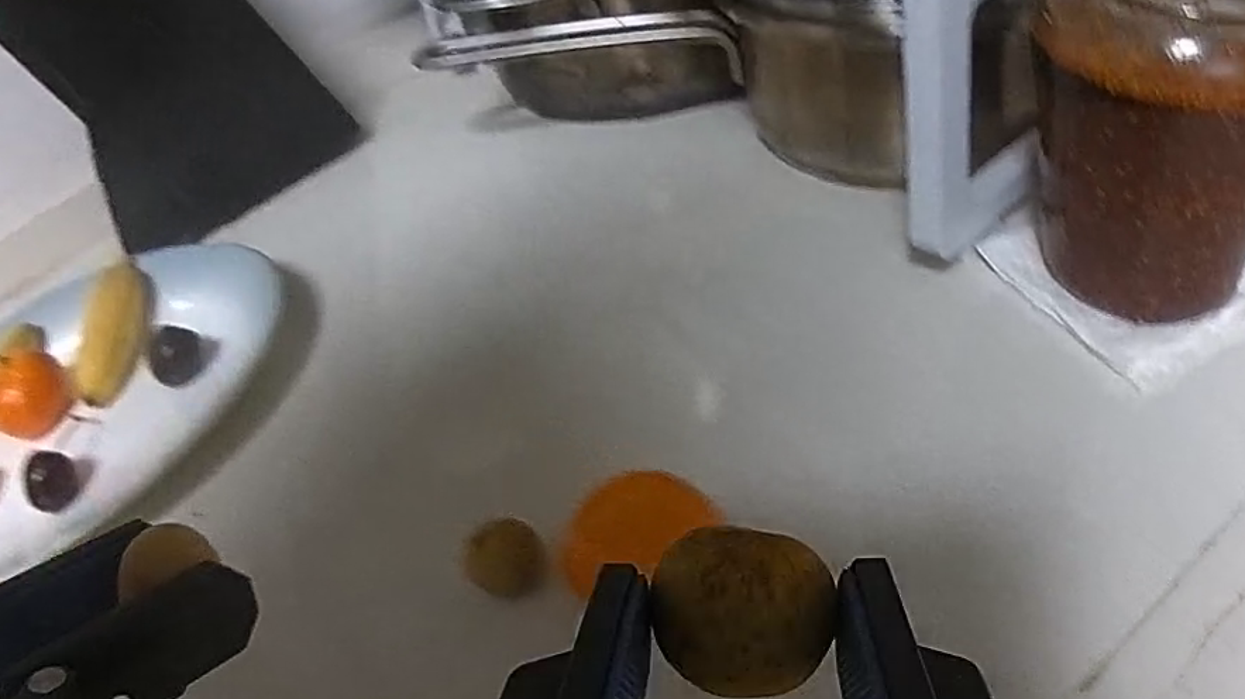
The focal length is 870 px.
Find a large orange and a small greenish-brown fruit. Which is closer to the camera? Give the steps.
Large orange: at (638, 510), depth ≈ 22.8 cm
Small greenish-brown fruit: at (739, 599), depth ≈ 11.4 cm
Depths: 11.4 < 22.8
Answer: small greenish-brown fruit
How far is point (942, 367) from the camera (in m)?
0.306
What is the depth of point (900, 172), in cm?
38.5
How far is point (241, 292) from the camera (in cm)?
36.9
